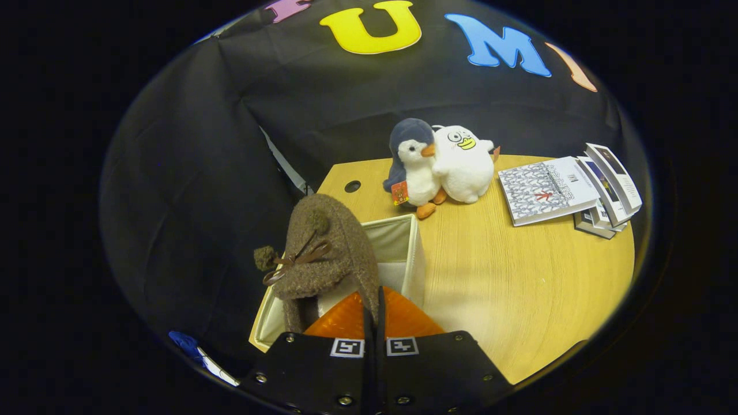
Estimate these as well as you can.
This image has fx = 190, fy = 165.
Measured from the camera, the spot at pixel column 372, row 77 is 19.4 in away.
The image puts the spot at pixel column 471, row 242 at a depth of 14.4 in.
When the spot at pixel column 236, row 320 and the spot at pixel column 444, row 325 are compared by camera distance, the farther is the spot at pixel column 236, row 320.
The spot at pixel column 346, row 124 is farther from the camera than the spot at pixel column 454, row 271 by 13.2 in.
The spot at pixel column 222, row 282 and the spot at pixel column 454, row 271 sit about 34.4 in from each other.
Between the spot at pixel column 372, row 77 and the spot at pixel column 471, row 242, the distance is 26.2 in.
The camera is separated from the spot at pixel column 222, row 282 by 22.3 in.
